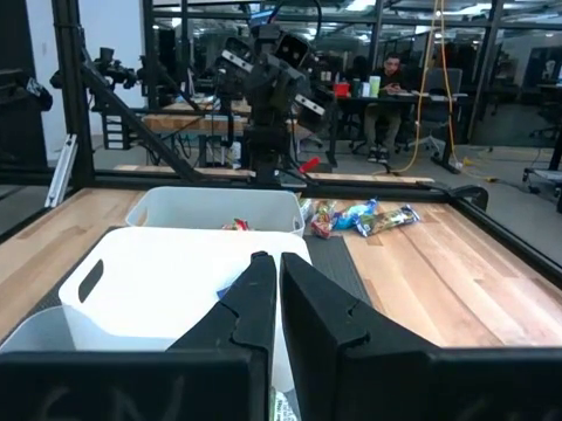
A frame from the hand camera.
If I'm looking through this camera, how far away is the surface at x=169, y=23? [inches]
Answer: It's roughly 140.7 in from the lens.
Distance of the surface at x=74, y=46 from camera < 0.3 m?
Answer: no
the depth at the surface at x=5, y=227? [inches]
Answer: The surface at x=5, y=227 sits about 95.6 in away.
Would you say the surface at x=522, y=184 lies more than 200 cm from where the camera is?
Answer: yes
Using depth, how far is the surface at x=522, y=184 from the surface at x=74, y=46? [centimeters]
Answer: My estimate is 426.4 cm.
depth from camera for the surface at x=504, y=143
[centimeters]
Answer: Somewhere near 484.2 cm.
